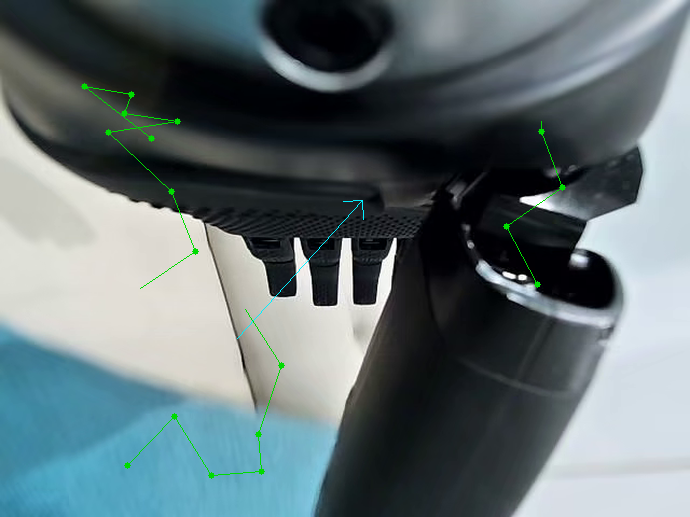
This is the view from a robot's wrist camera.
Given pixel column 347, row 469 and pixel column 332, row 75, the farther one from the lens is pixel column 347, row 469.
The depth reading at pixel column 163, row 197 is 0.063 m.
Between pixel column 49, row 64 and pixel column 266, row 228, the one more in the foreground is pixel column 49, row 64.
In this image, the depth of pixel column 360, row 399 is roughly 0.077 m.
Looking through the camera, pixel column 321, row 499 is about 0.097 m away.
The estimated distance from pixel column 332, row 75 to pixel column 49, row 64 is 0.037 m.
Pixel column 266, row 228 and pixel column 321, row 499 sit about 0.080 m from each other.
